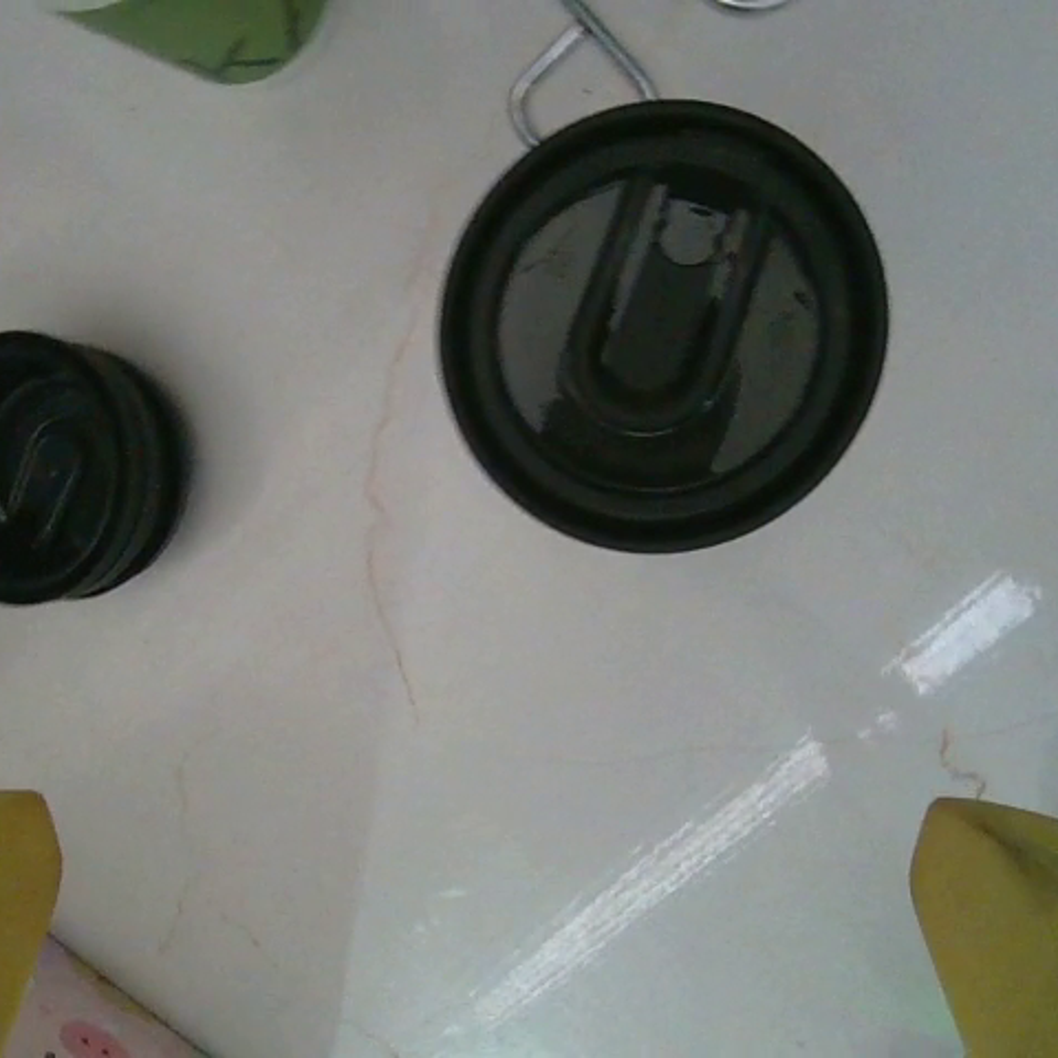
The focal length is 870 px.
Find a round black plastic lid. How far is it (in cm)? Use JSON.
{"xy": [666, 314], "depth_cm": 16.0}
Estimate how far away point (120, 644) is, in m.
0.337
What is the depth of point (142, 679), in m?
0.338
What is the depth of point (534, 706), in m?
0.308
